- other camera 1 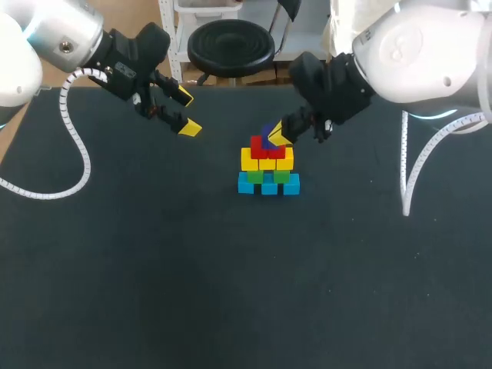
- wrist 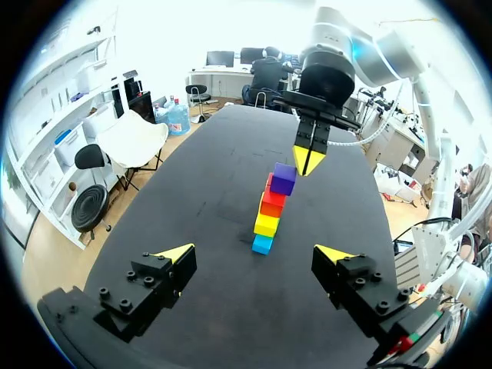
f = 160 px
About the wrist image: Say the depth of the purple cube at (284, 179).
8.0 inches
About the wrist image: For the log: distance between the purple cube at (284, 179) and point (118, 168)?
49.1 inches
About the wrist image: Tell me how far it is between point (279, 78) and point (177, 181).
76.6 inches
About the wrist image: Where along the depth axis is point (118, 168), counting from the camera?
34.6 inches
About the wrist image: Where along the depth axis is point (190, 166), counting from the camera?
16.6 inches
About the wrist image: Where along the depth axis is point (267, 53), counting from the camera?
58.9 inches
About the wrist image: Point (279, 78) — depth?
65.8 inches
